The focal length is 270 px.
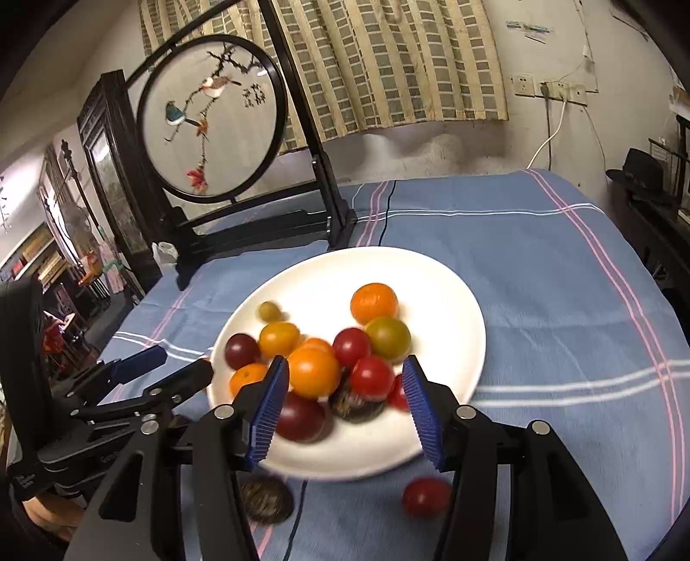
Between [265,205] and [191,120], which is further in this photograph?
[265,205]

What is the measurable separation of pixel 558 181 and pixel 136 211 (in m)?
1.830

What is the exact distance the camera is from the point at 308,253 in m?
0.415

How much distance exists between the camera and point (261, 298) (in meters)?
0.307

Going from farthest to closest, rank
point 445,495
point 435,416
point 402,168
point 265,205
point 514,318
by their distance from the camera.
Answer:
1. point 402,168
2. point 265,205
3. point 514,318
4. point 445,495
5. point 435,416

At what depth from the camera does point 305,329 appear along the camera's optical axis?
28.3 centimetres

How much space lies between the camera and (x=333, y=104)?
0.730 metres

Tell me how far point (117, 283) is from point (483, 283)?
2163 mm

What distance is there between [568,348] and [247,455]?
0.252 m

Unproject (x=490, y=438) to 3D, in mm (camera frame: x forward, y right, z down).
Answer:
(62, 43, 43)

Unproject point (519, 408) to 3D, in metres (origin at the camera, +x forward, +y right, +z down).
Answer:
(0.157, 0.132, 0.088)

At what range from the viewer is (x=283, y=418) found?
166 millimetres

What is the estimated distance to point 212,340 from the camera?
0.319m

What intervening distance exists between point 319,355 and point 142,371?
6.14 inches

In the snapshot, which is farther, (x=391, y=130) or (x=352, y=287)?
(x=391, y=130)

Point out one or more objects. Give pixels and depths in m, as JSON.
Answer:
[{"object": "glossy red tomato", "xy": [352, 346], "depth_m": 0.187}, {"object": "plate", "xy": [381, 452], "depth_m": 0.154}]

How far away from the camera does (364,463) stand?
14.3 centimetres

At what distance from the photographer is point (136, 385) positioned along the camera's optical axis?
27.3 centimetres
